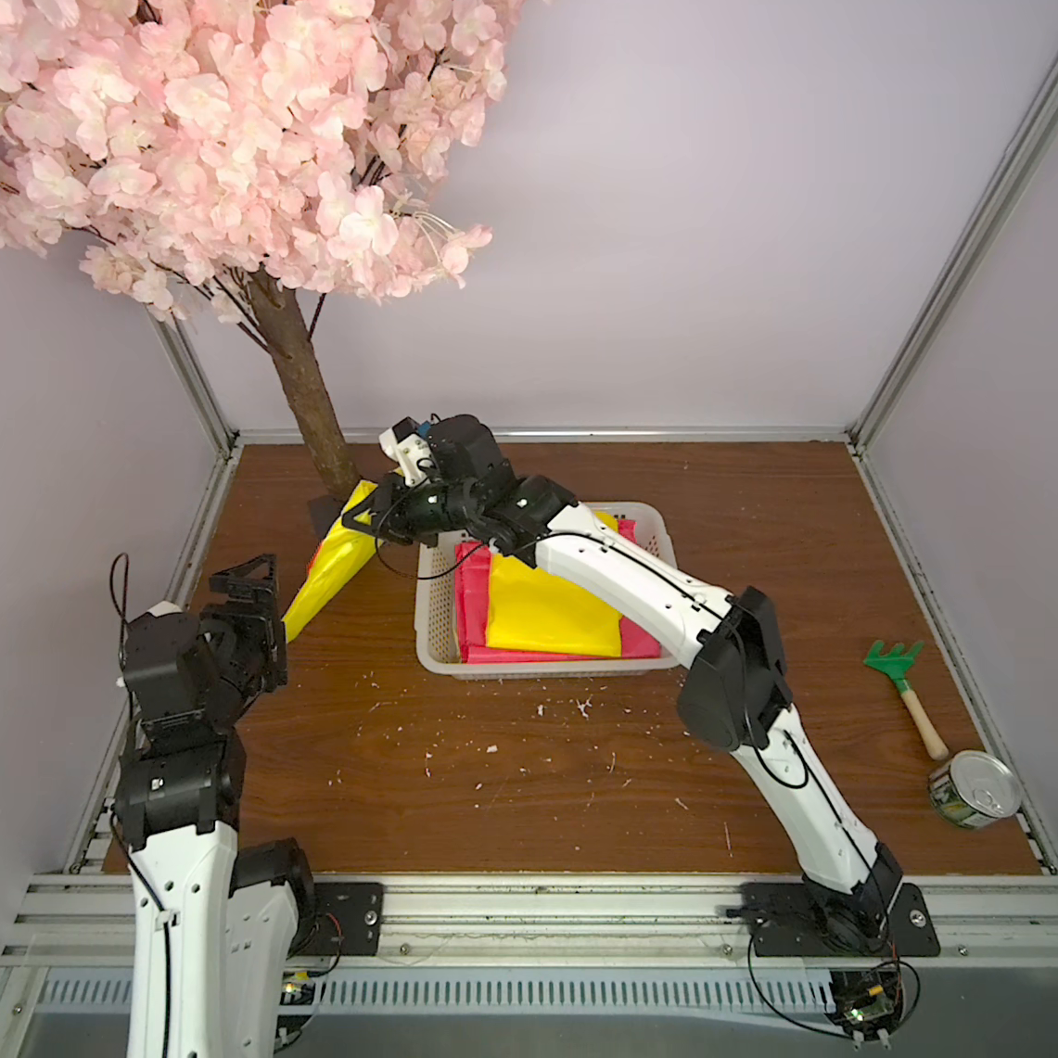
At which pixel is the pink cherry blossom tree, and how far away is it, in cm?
(288, 146), 51.3 cm
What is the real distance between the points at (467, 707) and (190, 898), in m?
0.480
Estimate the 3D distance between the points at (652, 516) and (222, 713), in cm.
63.5
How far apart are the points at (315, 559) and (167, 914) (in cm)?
40.1
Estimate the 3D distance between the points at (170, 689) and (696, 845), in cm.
62.3
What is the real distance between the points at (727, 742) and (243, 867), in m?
0.487
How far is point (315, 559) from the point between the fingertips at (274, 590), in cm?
6.7
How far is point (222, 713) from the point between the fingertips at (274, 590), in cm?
18.3
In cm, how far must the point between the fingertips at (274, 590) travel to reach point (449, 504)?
21.9
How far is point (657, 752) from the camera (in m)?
0.871
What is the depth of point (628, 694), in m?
0.922
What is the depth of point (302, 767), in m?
0.866
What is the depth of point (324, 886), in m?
0.772
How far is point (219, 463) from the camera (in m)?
1.268
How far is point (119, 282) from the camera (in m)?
0.738
